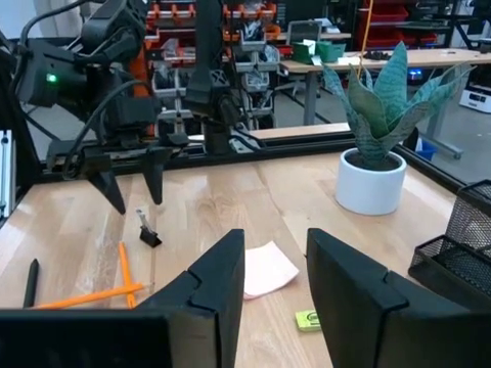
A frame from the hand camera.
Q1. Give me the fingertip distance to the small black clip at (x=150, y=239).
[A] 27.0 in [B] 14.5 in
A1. [B]

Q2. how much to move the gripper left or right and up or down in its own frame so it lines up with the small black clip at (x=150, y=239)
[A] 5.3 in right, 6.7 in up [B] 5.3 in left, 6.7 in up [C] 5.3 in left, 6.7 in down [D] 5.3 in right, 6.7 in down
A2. [C]

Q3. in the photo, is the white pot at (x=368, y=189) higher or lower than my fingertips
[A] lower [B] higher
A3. [B]

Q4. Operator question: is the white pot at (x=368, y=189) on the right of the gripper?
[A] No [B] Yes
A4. [B]

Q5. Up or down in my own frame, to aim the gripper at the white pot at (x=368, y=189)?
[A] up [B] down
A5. [B]

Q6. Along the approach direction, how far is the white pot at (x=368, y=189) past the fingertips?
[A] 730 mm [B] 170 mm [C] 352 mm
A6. [C]

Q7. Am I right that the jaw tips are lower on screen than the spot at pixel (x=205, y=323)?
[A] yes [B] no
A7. [B]

